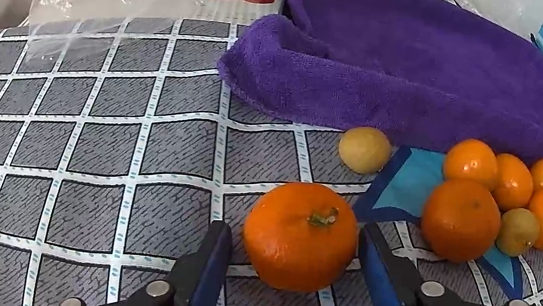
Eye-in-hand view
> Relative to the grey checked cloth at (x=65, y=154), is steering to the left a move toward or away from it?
toward
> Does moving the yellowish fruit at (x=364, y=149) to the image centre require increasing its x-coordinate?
no
